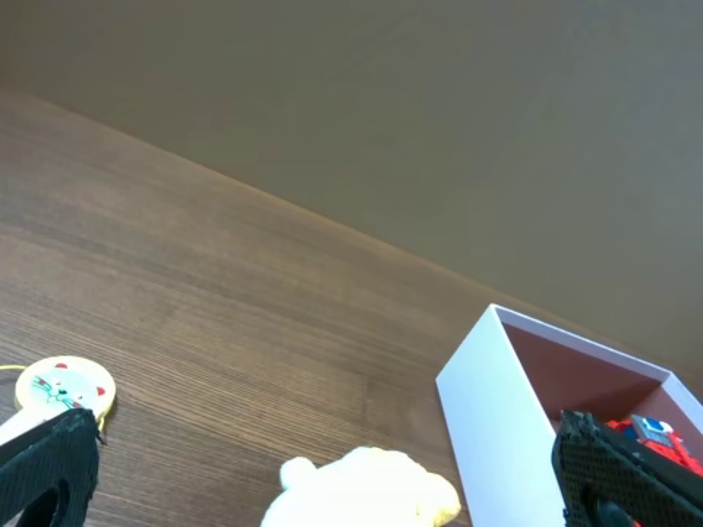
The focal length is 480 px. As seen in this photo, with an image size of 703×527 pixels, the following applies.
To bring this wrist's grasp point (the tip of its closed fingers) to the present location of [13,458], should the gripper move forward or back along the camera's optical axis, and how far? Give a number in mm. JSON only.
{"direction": "back", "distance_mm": 26}

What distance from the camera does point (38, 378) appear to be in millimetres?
251

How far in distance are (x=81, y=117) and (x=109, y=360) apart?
402mm

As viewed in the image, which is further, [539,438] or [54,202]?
[54,202]

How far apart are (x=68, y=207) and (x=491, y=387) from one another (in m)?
0.382

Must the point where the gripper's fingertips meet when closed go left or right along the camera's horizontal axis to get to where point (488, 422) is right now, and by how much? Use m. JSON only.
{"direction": "right", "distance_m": 0.099}

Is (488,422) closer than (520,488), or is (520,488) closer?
(520,488)

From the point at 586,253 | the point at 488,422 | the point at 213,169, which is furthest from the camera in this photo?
the point at 586,253

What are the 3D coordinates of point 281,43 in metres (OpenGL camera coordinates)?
(-0.078, 0.246, -0.527)

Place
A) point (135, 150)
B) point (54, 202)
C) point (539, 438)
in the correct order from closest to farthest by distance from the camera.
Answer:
point (539, 438) < point (54, 202) < point (135, 150)

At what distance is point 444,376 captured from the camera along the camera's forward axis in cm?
41.5

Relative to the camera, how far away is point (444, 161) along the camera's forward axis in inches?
23.26

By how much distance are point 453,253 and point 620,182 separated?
8.67 inches

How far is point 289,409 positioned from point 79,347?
0.142m

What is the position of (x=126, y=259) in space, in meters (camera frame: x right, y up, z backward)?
(-0.185, 0.003, -0.383)

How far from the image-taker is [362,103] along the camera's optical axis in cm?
55.8

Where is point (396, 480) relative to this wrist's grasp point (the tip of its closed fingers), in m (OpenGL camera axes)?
(0.026, -0.070, -0.131)

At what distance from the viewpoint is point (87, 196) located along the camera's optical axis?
0.433 meters

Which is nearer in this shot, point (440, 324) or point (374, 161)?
point (440, 324)

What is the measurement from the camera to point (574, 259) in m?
0.653

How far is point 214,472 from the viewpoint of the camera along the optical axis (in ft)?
0.868

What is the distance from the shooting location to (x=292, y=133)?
576 millimetres

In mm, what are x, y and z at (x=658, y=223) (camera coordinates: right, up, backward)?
(395, 52, -625)

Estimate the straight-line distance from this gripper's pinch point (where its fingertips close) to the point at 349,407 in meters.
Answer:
0.268

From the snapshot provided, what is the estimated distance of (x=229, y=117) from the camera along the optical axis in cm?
56.8

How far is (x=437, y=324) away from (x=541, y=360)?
0.408 ft

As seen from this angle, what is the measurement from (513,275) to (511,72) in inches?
10.54
